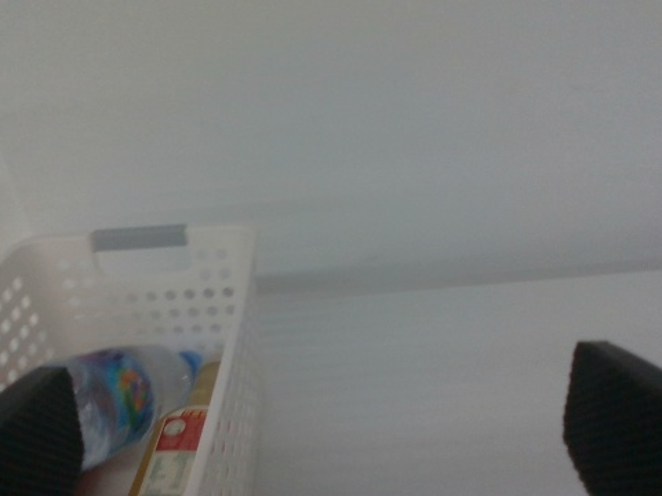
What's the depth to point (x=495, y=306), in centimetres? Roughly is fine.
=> 59
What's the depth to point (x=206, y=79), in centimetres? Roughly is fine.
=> 55
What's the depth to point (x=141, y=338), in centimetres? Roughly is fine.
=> 50
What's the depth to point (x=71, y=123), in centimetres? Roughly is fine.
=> 57
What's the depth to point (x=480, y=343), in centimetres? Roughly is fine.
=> 54
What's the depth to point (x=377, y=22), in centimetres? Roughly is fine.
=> 54
